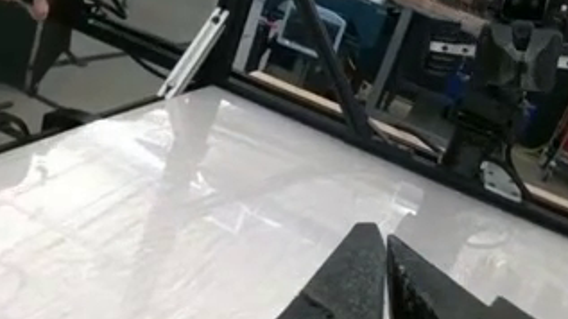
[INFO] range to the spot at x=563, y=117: 344.9 cm
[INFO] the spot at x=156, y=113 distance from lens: 62.9 cm
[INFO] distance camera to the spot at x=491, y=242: 60.5 cm
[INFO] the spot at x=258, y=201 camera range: 51.9 cm
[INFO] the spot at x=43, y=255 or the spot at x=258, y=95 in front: The spot at x=43, y=255
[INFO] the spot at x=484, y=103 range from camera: 69.2 cm
